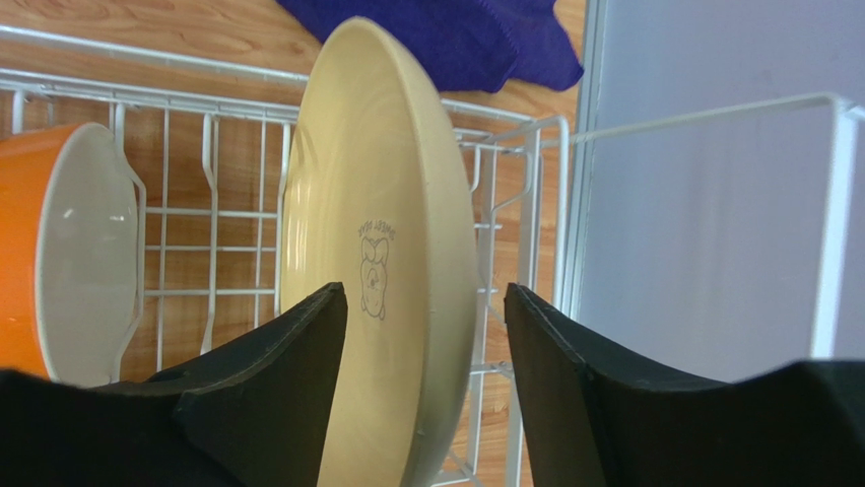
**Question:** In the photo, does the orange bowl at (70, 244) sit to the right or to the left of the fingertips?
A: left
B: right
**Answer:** A

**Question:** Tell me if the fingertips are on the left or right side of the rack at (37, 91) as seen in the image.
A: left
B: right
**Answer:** B

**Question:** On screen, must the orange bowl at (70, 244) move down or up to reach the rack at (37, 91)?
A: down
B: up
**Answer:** B

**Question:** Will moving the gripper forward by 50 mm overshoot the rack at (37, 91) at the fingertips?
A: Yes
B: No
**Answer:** B

